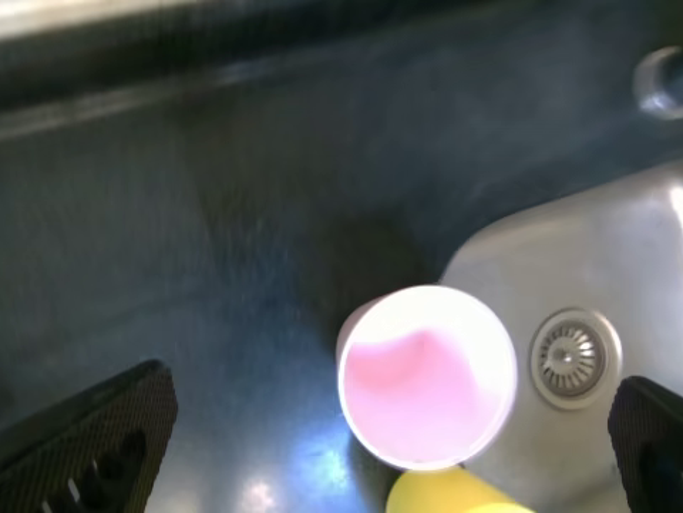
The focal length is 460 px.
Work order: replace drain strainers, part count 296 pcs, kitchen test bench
Q: Tell me how far into the scene the sink at pixel <663, 285> sits, measured from the camera. I need it in cm.
A: 31.2 cm
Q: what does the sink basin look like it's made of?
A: It looks like metal, probably stainless steel.
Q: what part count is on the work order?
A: The work order lists 296 pcs.
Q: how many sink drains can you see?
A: Just one
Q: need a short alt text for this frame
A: Wrist-camera view of a cup with a pink interior beside a sink, with a yellow object at the bottom edge.
